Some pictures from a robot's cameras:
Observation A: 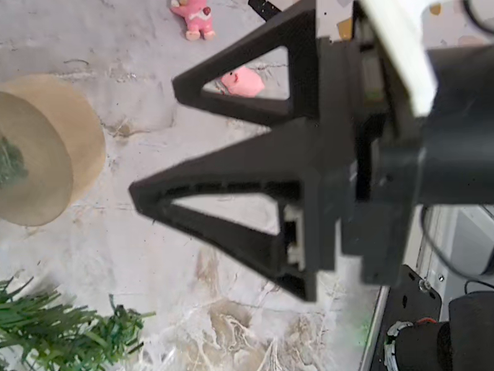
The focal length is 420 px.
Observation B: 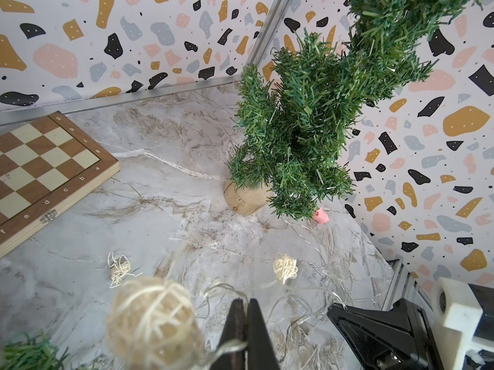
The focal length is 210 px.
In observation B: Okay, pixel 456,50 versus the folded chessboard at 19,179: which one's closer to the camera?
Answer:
the folded chessboard at 19,179
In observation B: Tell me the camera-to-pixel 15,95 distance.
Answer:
34.9 centimetres
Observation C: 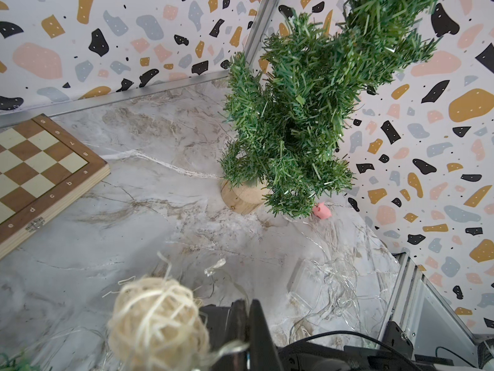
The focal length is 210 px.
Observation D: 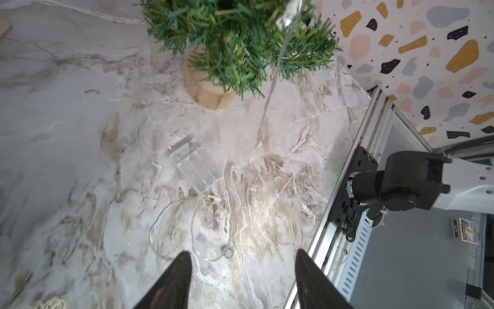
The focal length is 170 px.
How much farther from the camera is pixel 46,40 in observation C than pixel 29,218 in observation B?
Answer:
6.0 centimetres
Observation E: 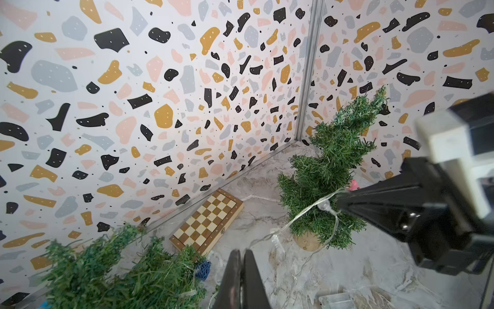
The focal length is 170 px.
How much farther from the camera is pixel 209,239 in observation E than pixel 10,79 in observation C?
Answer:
20.7 centimetres
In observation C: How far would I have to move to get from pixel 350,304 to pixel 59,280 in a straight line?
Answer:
51.8 centimetres
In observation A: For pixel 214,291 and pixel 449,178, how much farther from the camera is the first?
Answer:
24.3 centimetres
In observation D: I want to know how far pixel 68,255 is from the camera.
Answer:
21.7 centimetres
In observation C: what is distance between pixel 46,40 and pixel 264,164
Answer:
38.2 centimetres
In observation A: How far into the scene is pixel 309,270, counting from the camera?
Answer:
13.8 centimetres
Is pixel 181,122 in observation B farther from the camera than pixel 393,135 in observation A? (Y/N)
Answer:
Y
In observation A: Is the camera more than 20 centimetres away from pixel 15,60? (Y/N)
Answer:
Y
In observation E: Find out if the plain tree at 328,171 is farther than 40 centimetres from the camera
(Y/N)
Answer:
N
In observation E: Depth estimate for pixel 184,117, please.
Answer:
54.1 centimetres
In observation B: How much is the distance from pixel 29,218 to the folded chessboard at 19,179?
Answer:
5.6 centimetres
